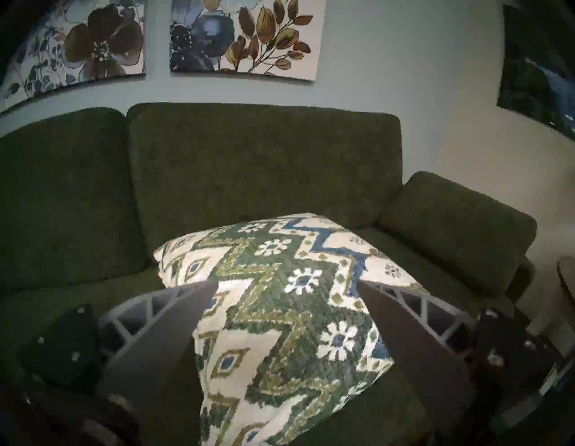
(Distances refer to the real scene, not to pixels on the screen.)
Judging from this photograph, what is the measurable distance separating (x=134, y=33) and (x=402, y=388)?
4.135ft

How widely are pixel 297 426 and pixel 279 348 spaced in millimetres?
86

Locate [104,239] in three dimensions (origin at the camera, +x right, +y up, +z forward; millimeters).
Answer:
(-473, -39, 506)

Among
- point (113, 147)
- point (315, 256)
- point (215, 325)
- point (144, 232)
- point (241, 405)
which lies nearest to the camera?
point (241, 405)

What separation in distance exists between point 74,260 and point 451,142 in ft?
7.071

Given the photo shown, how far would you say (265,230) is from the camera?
0.393 meters

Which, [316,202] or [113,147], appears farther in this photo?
[316,202]

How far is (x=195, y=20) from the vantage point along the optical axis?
64.4cm

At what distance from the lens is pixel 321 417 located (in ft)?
0.706

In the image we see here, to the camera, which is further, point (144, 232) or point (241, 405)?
point (144, 232)

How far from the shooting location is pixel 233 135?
59.7 centimetres

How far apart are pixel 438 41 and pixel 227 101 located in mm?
1347

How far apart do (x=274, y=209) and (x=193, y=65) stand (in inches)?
25.13

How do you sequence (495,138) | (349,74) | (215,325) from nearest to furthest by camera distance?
1. (215,325)
2. (349,74)
3. (495,138)

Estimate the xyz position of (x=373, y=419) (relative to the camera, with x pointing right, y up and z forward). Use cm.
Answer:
(14.9, -33.7, 31.8)

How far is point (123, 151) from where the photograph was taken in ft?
1.681

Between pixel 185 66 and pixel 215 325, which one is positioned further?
pixel 185 66

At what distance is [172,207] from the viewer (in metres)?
0.567

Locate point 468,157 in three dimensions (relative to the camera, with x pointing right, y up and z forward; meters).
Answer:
(1.292, 0.471, 1.366)

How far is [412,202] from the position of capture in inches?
29.74

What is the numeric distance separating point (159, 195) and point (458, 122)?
6.205 feet

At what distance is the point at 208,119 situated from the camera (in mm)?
575

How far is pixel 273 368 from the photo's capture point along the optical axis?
0.215m
